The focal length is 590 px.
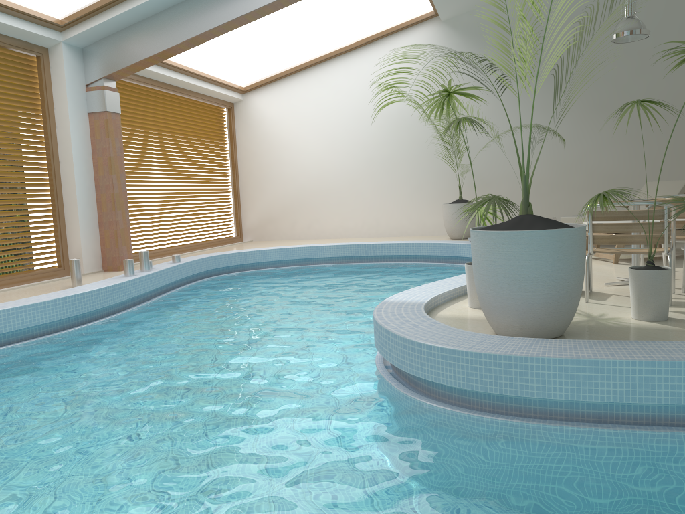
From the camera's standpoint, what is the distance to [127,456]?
8.94 feet

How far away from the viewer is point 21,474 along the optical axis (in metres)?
2.60

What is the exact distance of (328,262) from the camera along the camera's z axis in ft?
33.2

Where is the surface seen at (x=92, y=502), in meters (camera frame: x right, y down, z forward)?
(-0.97, 0.96, 2.31)

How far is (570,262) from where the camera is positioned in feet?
10.7

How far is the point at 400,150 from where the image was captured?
471 inches

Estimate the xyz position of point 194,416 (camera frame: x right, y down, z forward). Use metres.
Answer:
(-0.79, 0.86, 3.19)

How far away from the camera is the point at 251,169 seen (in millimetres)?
12921

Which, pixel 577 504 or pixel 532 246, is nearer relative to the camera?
pixel 577 504

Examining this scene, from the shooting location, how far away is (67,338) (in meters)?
5.32

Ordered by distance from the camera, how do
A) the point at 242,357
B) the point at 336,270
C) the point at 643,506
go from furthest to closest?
1. the point at 336,270
2. the point at 242,357
3. the point at 643,506

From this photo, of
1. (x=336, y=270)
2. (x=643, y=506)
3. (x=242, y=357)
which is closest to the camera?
(x=643, y=506)

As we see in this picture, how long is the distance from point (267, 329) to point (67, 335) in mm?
1872

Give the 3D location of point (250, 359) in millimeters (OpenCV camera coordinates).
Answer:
(-667, 740, 4304)

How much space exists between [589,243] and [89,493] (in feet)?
12.2

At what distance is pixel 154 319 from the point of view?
599 centimetres

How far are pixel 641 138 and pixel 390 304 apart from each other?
8.52 m

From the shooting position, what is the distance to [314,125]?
12.4 m

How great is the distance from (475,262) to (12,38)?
21.8ft

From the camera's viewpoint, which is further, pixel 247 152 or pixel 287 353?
pixel 247 152

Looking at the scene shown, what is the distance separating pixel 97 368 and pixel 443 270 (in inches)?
215

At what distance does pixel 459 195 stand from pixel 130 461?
8951 millimetres
